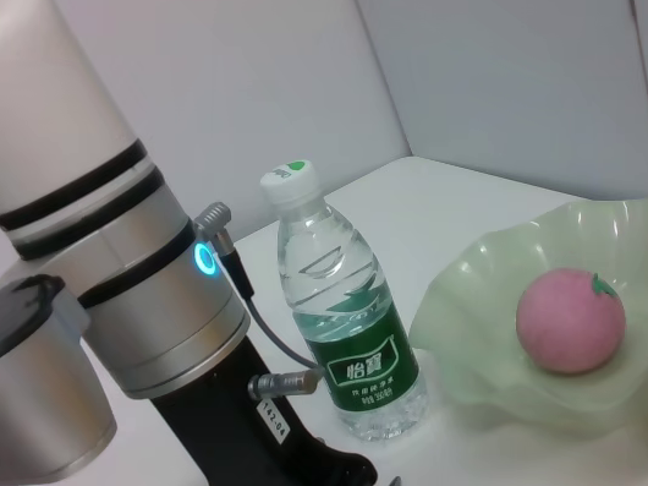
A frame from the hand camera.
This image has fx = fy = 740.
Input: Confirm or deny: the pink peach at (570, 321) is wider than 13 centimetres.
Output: No
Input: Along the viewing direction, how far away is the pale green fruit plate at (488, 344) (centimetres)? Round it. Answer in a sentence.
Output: The range from the camera to the pale green fruit plate at (488, 344) is 49 centimetres.
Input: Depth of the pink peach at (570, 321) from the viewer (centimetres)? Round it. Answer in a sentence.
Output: Along the camera's viewing axis, the pink peach at (570, 321) is 43 centimetres out.
